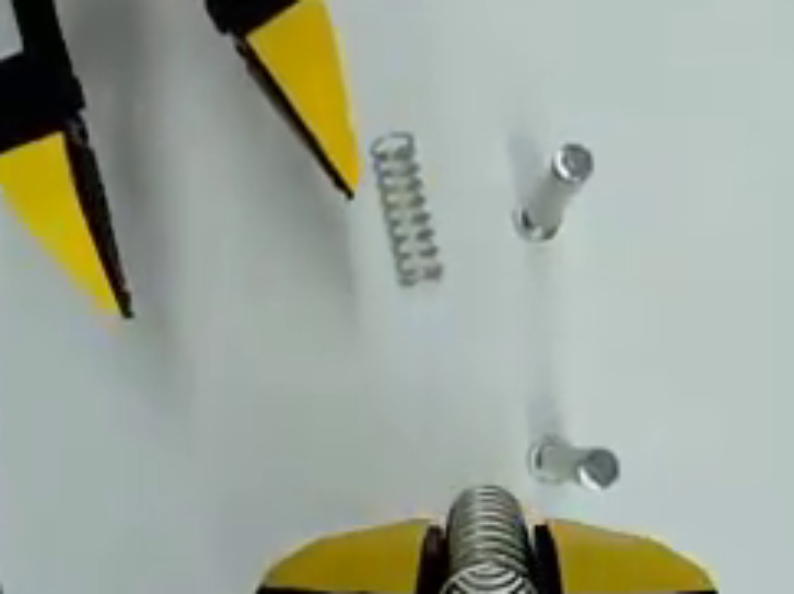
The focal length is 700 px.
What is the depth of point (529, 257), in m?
0.246
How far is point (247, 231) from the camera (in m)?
0.241
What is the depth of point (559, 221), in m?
0.232
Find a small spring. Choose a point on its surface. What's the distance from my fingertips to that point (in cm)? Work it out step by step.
Where the fingertips would meet: pixel (480, 545), depth ≈ 12.5 cm
Small spring: pixel (395, 162), depth ≈ 25.2 cm
Ahead = object depth − fingertip depth = 25.2 − 12.5 = 12.7 cm
Right of the fingertips ≈ -2.8 cm
Down from the fingertips ≈ -8.6 cm
Straight-line distance = √(ahead² + right² + down²) = √(12.7² + (-2.8)² + (-8.6)²) = 15.6 cm
